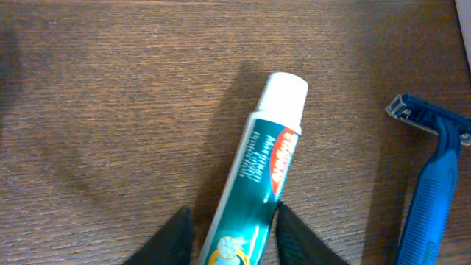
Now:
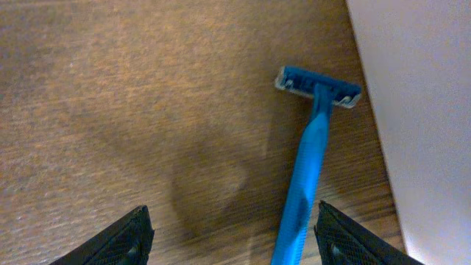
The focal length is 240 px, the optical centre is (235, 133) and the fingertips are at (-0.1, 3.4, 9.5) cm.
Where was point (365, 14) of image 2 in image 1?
out of view
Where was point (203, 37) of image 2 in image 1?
[314, 54]
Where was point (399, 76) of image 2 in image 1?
out of view
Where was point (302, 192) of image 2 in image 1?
[428, 236]
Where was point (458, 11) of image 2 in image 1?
out of view
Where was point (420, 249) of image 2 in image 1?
out of view
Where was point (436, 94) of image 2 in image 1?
out of view
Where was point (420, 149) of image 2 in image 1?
out of view
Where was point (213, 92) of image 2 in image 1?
[322, 113]
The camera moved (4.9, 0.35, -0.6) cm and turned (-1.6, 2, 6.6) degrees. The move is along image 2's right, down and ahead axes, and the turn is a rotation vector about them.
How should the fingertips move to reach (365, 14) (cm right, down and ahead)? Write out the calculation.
In image 1: out of view, so can't triangulate
Depth by eye ≈ 12.6 cm
Right of the camera ≈ 6.9 cm
Down from the camera ≈ -6.4 cm
From the fingertips = (right, down, depth) - fingertips = (6.9, -6.4, 12.6) - (-0.1, 3.4, 9.5) = (7.0, -9.8, 3.1) cm
Between the fingers? no
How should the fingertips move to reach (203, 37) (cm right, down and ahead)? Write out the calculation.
In image 1: (314, 54)
Lens distortion: small
Corrected for the turn = (314, 54) rotated by (1.6, -2, -6.6) degrees = (296, 39)
Shift in x = 296 - 203 = 93 px
Pixels from centre = 296 - 235 = 61 px
Depth = (focal length * move right - pixels from centre * move ahead) / shift = (240 * 4.9 - 61 * (-0.6)) / 93 = (1176 - (-36.6)) / 93 = 1212.6 / 93 = 13.0 cm
Right of the camera = (x - centre x) * depth / focal length = (203 - 235) * 13.0 / 240 = -1.7 cm
Down from the camera = (y - centre y) * depth / focal length = (37 - 133) * 13.0 / 240 = -5.2 cm
From the fingertips = (right, down, depth) - fingertips = (-1.7, -5.2, 13.0) - (-0.1, 3.4, 9.5) = (-1.6, -8.6, 3.5) cm
Between the fingers? no
